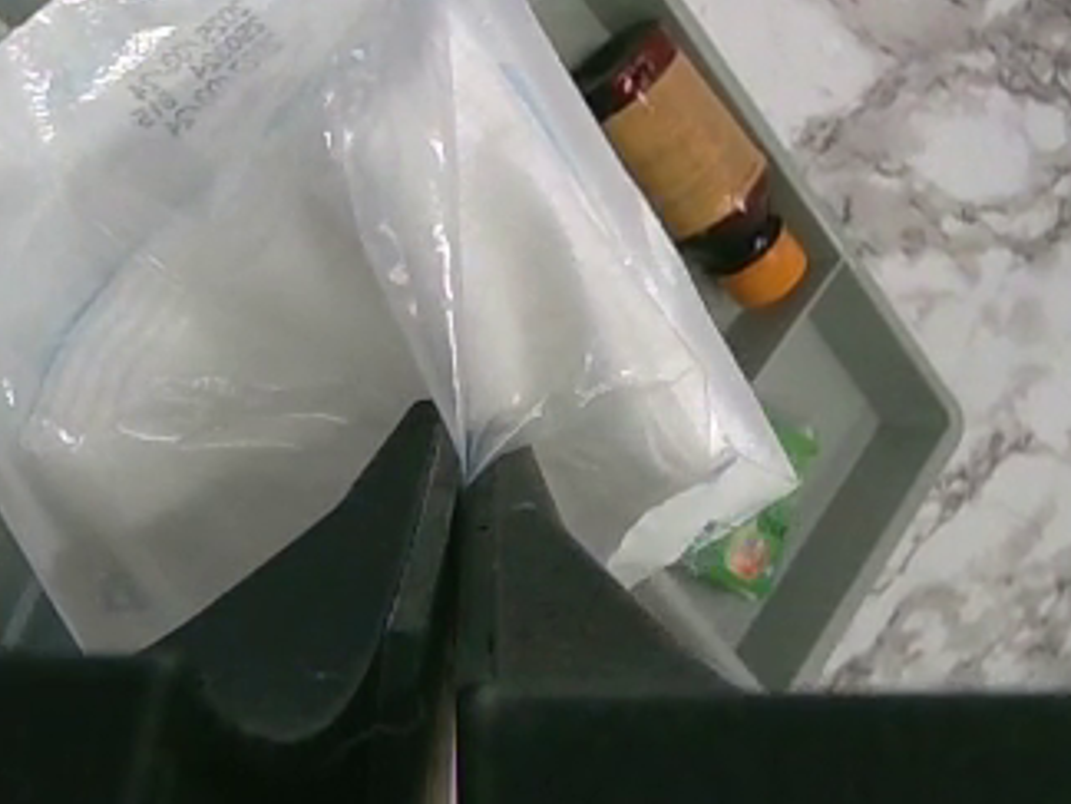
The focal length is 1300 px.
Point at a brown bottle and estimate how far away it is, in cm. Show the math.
Position in the image: (679, 140)
Opposite edges: (614, 42), (783, 295)
Size in pixels = sqrt((783 - 614)**2 + (295 - 42)**2) = 304 px
Actual size ~ 10.2 cm
Distance from the camera = focal length * actual size / size in pixels = 1300 * 10.2 / 304 = 43.6 cm
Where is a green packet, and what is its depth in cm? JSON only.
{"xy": [745, 557], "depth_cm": 43.3}
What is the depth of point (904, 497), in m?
0.466
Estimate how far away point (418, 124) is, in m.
0.137
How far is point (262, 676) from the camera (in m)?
0.075
